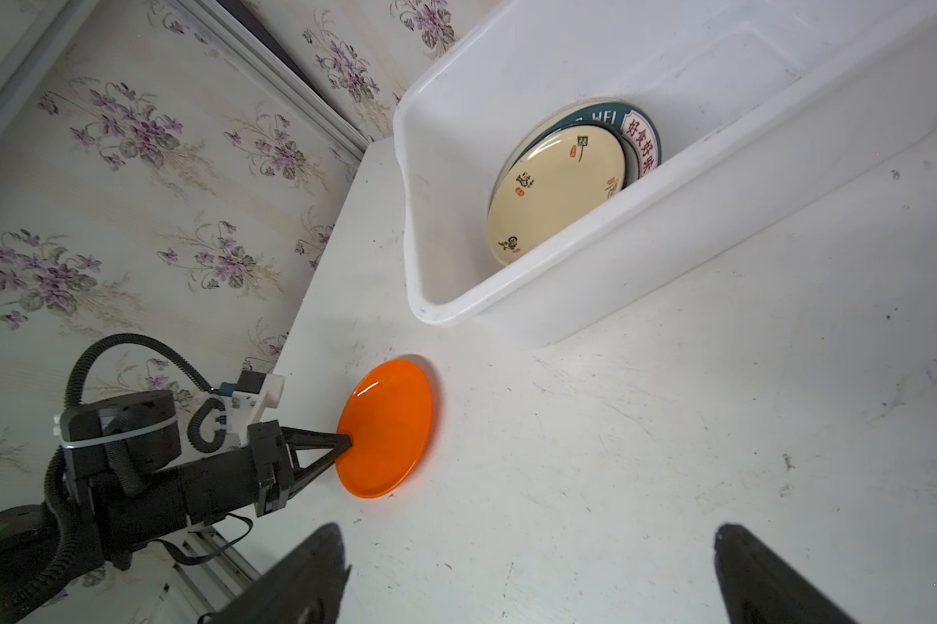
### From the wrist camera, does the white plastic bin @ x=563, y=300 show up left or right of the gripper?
right

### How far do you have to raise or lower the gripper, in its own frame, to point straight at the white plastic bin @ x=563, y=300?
3.4 cm down

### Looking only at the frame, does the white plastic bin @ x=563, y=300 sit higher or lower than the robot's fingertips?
higher

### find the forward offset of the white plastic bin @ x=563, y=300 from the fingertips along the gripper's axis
22.1 cm

